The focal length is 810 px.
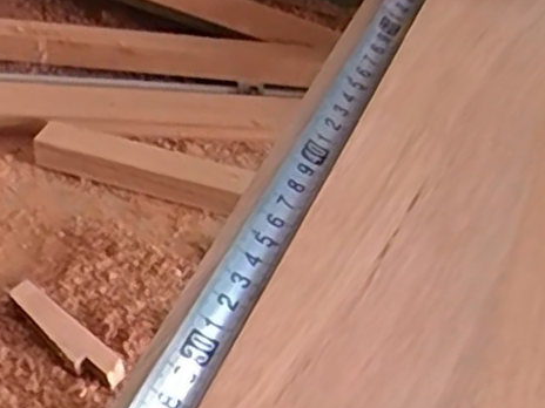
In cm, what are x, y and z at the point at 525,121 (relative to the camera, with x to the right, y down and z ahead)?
(10.5, -3.4, 33.9)

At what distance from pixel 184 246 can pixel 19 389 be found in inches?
15.10

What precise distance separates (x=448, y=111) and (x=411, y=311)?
112 millimetres

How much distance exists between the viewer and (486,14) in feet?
1.293

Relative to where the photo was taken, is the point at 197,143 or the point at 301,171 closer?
the point at 301,171

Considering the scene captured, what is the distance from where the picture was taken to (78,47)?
1632 mm

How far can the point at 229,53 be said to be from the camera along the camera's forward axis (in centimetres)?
165.9

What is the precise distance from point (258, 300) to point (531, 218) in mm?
113

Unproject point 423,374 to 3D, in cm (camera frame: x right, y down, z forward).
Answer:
(4.6, 5.2, 24.5)

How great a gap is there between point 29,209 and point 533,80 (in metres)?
1.215

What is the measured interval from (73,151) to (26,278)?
282 mm

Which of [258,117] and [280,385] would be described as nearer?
[280,385]

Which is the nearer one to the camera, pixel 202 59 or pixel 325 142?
pixel 325 142

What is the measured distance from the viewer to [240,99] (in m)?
1.591

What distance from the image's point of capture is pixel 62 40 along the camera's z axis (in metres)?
1.627

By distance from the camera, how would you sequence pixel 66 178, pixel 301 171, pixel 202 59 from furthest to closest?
pixel 202 59 → pixel 66 178 → pixel 301 171

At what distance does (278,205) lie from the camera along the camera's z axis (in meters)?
0.287

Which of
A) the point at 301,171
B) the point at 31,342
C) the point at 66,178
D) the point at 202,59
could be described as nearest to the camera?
the point at 301,171

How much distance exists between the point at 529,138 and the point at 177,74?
1361 mm

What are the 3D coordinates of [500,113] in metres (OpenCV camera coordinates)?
(0.096, -0.038, 0.344)

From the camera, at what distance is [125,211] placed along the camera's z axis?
144.7 cm

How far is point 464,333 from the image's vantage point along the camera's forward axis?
259mm

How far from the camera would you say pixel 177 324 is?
248mm
